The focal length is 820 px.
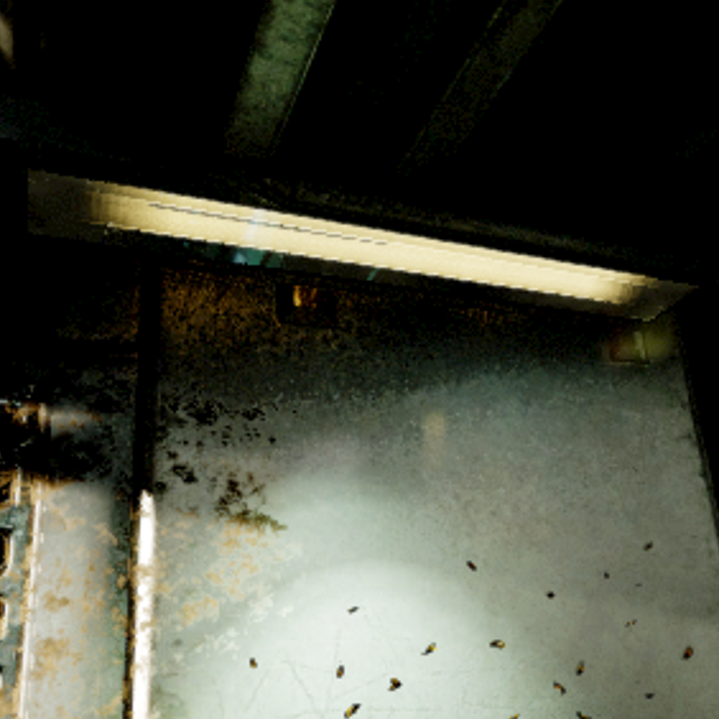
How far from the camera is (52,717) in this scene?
5.16 feet

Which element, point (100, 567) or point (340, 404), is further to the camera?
point (340, 404)

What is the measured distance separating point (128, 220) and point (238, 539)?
0.72 m

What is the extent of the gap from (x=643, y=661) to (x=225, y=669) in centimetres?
106

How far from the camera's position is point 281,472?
1.92 meters

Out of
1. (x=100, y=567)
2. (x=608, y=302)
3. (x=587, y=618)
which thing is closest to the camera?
(x=100, y=567)

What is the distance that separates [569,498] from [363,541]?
0.60m

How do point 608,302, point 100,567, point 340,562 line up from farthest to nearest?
point 608,302
point 340,562
point 100,567

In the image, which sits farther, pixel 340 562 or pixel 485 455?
pixel 485 455

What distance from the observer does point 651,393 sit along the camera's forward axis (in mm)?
2372

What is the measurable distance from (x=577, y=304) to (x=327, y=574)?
42.3 inches

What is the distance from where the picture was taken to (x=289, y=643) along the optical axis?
69.7 inches

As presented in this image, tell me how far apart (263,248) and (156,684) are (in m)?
0.97

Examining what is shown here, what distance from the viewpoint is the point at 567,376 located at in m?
2.29

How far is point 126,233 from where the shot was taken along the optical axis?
1.97 m

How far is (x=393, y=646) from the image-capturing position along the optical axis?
1832mm

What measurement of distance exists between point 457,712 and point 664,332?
1.35 meters

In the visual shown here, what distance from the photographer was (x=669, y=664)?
2027mm

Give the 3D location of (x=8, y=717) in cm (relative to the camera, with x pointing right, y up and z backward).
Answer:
(-61, -64, -158)

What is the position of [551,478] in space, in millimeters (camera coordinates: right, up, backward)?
(527, -320, -2141)

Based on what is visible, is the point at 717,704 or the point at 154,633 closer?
the point at 154,633

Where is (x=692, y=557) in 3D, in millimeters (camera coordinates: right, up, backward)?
(954, -565, -2185)

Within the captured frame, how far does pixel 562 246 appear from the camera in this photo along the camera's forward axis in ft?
6.57
